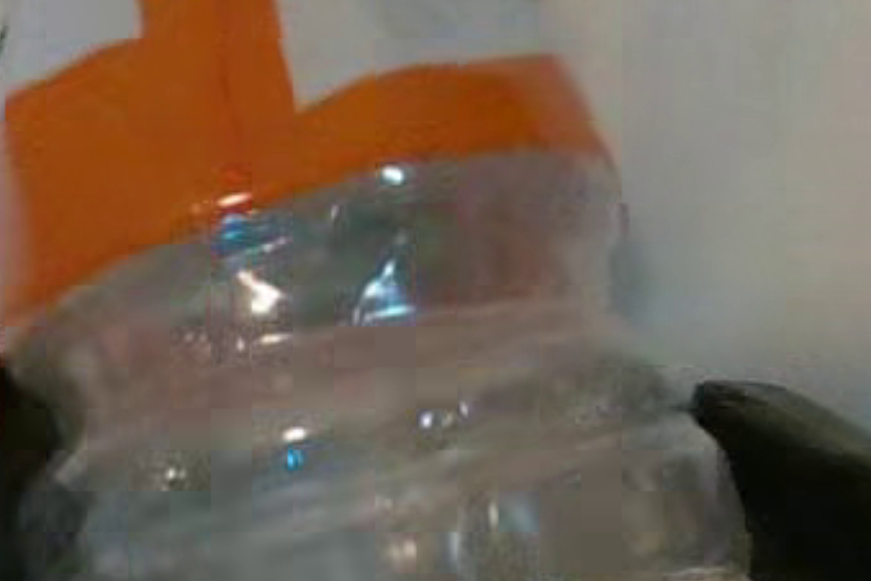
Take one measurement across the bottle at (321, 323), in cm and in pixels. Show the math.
True size ≈ 5.0 cm
Opposite edges: (11, 367), (607, 284)
Apparent size = √((607 - 11)² + (367 - 284)²) = 602 px
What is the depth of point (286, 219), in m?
0.074
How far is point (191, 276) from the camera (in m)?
0.076
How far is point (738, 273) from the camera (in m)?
0.107
